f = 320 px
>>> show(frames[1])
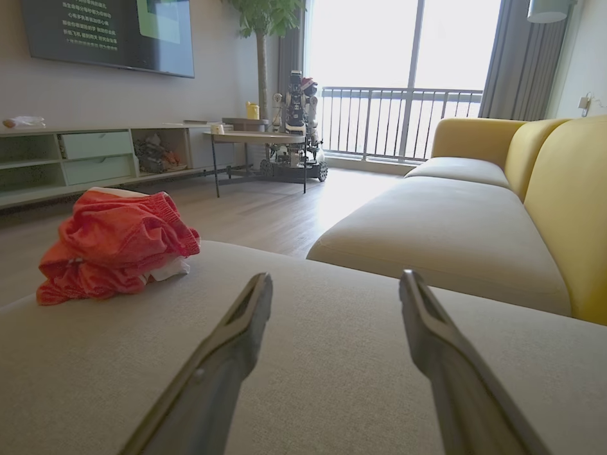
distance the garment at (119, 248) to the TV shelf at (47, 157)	2.1 meters
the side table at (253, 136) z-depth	2.5 meters
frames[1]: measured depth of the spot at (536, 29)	2.9 meters
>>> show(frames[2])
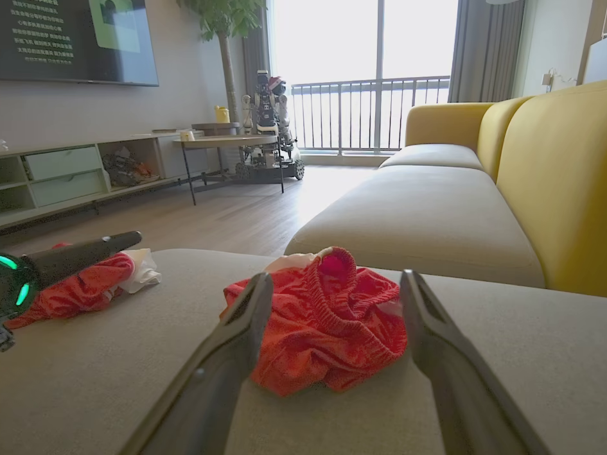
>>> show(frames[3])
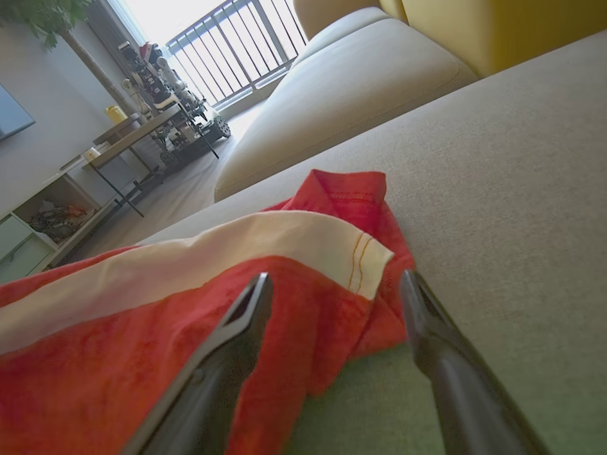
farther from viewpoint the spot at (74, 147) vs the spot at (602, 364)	The spot at (74, 147)
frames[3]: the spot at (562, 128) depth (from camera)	0.2 meters
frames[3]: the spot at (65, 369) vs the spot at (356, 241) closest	The spot at (356, 241)
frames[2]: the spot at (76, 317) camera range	0.4 meters
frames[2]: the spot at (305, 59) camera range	4.2 meters
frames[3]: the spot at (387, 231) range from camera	0.2 meters
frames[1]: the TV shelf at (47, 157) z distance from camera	2.0 meters
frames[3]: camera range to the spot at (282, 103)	0.9 meters
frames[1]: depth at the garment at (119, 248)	0.4 meters
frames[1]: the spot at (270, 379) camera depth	0.3 meters
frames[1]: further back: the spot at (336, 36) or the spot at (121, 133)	The spot at (336, 36)
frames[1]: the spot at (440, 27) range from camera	3.5 meters
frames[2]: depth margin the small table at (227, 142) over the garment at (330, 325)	2.2 meters
